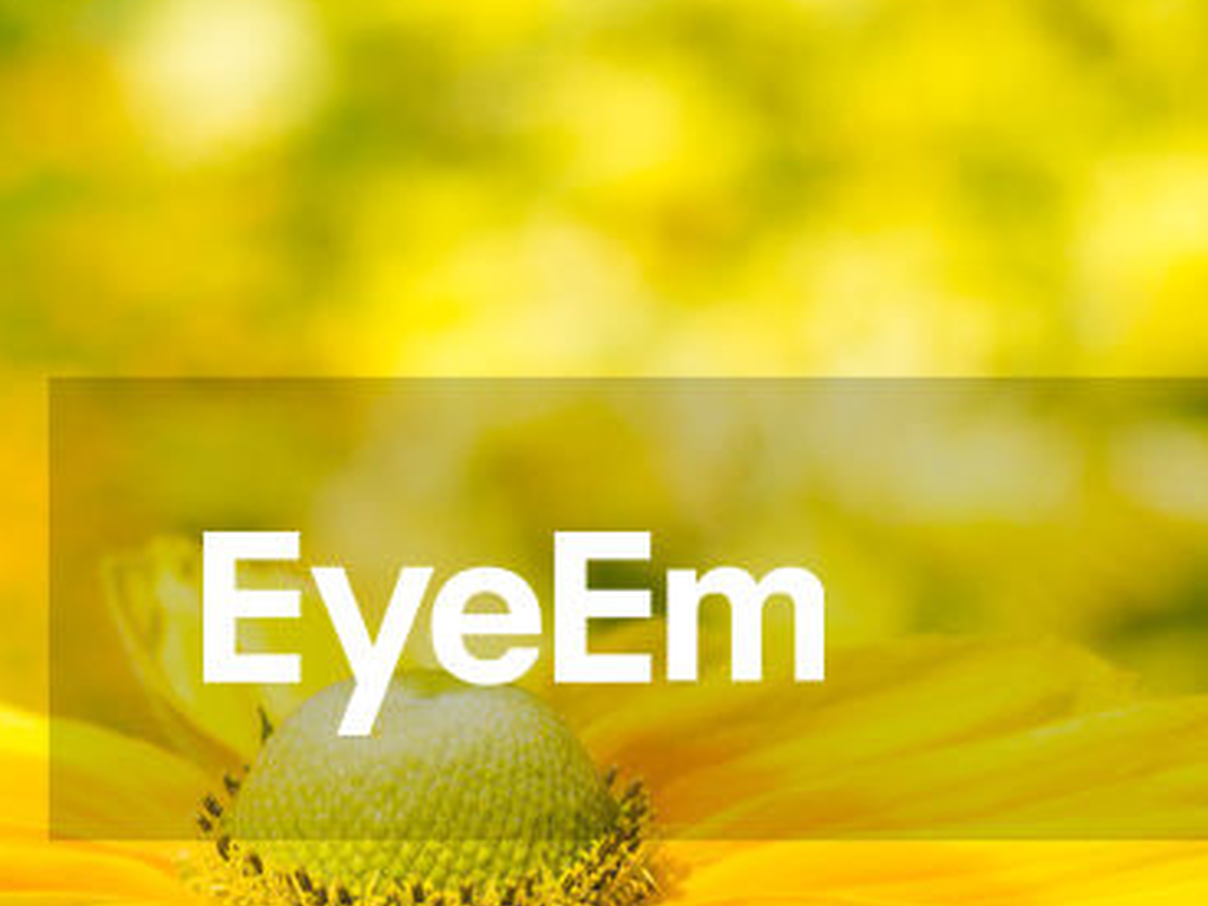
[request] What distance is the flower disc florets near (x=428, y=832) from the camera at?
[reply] ~28.9 centimeters
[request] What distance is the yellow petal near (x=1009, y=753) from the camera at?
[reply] ~29.8 centimeters
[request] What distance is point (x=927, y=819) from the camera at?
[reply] ~30.1 centimeters
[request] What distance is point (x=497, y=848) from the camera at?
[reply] ~29.0 centimeters
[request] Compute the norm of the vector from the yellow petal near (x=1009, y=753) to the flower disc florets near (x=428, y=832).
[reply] ~2.9 centimeters
